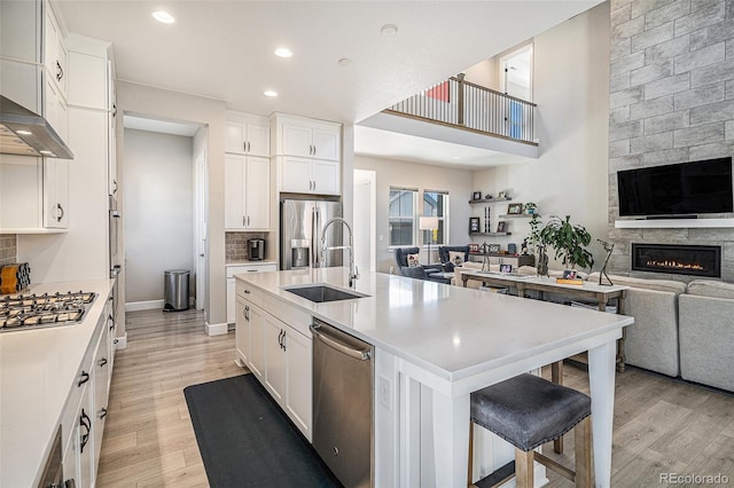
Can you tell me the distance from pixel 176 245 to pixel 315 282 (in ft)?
13.9

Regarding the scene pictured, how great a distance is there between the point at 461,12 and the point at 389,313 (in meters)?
2.27

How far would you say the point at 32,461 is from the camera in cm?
68

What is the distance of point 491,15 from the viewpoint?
264cm

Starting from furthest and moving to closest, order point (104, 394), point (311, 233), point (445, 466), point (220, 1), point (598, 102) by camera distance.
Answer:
point (598, 102), point (311, 233), point (220, 1), point (104, 394), point (445, 466)

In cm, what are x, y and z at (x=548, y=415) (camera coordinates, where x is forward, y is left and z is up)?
(135, -69, -65)

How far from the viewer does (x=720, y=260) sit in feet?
15.7

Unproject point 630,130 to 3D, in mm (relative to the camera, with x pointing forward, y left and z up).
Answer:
(5590, -4122, 1787)

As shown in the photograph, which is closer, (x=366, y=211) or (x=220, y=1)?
(x=220, y=1)

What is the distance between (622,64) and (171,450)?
24.6 ft

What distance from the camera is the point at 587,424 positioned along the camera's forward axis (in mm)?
1546

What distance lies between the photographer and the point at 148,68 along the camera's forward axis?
3.51 metres

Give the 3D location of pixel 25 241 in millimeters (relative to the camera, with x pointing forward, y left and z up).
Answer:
(2658, 2541, 21)

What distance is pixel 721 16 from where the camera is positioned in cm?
461

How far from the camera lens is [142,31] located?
2.86m

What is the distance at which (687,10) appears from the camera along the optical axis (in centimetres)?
491

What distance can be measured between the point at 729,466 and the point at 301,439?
2.45 m

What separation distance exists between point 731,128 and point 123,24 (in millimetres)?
6792

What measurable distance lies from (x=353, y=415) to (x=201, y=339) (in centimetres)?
331

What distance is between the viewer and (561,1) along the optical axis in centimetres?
249

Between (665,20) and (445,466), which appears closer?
(445,466)

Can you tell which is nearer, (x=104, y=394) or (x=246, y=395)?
(x=104, y=394)

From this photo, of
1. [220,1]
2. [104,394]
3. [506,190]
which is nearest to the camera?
[104,394]
